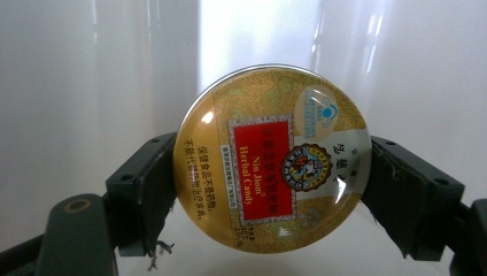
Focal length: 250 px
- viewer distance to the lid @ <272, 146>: 80mm
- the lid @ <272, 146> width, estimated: 66mm
